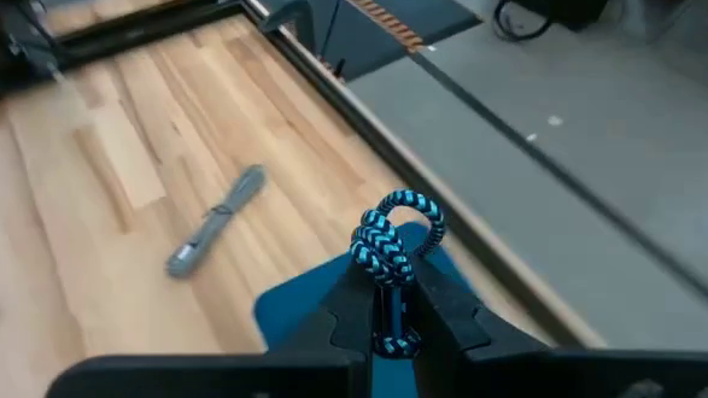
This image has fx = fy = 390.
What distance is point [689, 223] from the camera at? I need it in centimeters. 155.0
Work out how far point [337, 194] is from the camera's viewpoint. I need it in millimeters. 490
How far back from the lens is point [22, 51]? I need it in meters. 0.565
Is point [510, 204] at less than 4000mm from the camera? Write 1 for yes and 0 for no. 1
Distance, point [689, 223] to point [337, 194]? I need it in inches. 67.8
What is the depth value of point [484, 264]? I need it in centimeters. 44.1
